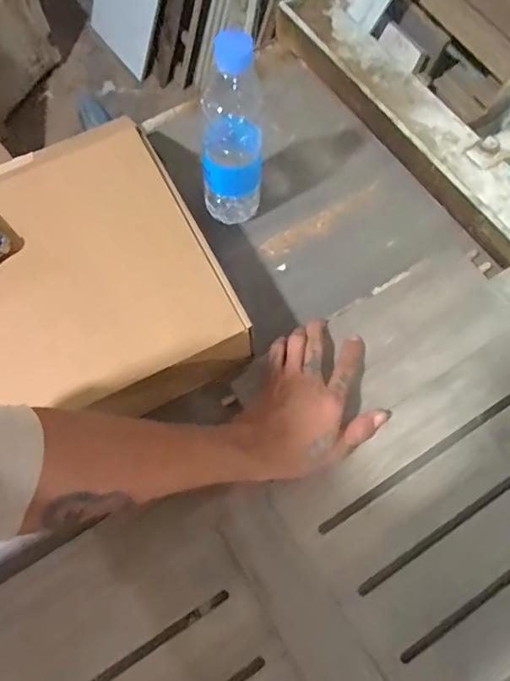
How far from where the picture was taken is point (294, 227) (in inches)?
22.86

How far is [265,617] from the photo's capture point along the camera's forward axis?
1.377 feet

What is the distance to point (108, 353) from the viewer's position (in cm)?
43.1

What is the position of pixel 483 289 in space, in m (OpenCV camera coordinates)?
(0.243, -0.054, 0.528)

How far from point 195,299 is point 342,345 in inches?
6.07

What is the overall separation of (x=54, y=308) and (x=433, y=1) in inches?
38.80

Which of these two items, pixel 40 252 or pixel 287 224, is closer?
pixel 40 252

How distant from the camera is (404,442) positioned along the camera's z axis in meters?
0.47

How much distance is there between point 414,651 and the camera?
411 mm

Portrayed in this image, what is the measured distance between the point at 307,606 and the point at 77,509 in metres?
0.22

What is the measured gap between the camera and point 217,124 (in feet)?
1.50

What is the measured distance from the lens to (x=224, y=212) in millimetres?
578

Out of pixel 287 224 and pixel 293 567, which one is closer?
pixel 293 567

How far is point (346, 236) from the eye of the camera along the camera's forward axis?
0.58m

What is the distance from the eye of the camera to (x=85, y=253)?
45.8 cm

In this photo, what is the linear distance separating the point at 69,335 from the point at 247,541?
0.794 ft

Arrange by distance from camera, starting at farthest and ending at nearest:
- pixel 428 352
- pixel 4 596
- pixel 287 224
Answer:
pixel 287 224 > pixel 428 352 > pixel 4 596

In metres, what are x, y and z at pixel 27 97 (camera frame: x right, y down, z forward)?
(-0.797, -0.850, 1.735)

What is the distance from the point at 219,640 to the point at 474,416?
30.7 centimetres

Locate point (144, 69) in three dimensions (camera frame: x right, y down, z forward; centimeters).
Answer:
(-37.8, -92.9, 170.2)

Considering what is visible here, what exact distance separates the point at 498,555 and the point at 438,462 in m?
0.09

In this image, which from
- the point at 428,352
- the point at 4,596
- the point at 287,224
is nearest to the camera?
the point at 4,596

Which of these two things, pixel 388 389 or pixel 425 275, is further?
pixel 425 275
